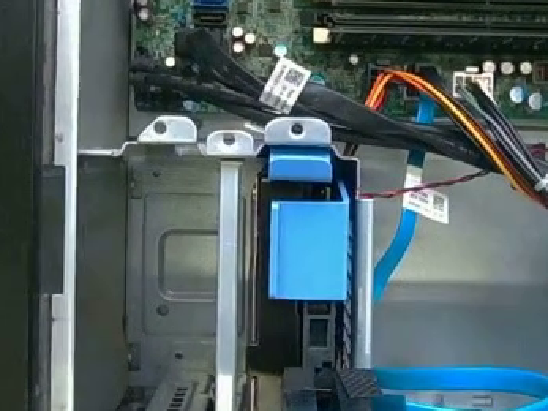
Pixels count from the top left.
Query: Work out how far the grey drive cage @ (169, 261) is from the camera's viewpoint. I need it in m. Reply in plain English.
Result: The grey drive cage @ (169, 261) lies at roughly 0.323 meters from the camera.
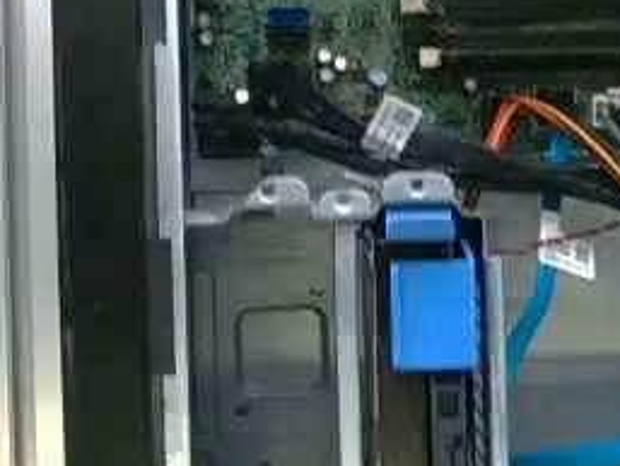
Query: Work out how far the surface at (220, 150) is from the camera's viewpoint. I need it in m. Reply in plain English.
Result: The surface at (220, 150) lies at roughly 0.369 meters from the camera.
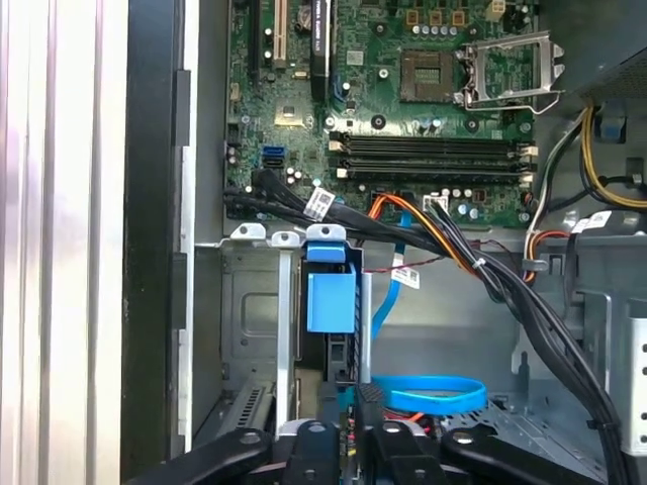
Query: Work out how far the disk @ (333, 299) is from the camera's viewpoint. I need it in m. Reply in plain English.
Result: The disk @ (333, 299) lies at roughly 0.174 meters from the camera.
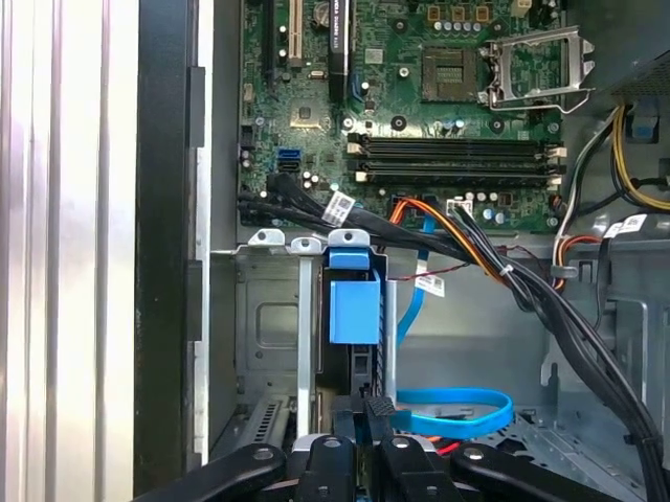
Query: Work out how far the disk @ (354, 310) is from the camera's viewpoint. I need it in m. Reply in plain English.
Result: The disk @ (354, 310) lies at roughly 0.173 meters from the camera.
